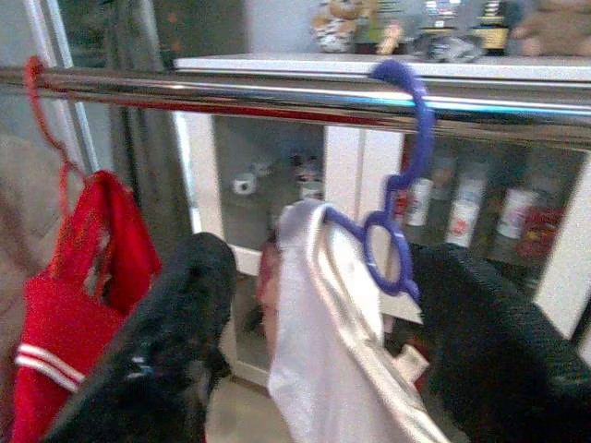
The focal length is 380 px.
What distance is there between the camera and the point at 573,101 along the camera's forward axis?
0.414 feet

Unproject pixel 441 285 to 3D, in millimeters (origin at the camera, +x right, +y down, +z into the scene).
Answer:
(34, 16, 86)

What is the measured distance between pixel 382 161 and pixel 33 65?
1.611 feet

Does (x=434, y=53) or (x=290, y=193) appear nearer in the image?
(x=434, y=53)

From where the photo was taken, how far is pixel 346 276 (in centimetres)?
24.5

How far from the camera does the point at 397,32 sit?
0.772 metres

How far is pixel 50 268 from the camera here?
0.292 m

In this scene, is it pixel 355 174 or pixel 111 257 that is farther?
pixel 355 174

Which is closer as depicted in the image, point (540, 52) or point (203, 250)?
point (203, 250)

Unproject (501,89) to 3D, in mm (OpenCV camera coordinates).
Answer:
(74, -45, 134)

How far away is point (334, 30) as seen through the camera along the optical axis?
33.58 inches

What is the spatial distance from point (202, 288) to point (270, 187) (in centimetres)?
81.1

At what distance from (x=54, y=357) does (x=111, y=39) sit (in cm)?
105.5

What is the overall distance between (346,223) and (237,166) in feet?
2.093

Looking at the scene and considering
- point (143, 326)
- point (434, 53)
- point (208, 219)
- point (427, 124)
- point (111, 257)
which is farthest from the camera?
point (208, 219)

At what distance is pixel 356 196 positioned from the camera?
0.661 meters

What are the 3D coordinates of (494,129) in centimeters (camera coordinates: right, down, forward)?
(7.2, -3.2, 13.5)

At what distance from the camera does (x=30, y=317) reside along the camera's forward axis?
0.736 feet

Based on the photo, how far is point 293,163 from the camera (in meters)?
0.903

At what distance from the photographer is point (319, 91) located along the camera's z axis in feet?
0.523

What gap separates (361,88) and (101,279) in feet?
1.022

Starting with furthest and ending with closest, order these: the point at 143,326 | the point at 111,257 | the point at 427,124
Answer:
the point at 111,257 → the point at 427,124 → the point at 143,326

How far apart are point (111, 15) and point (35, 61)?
935mm
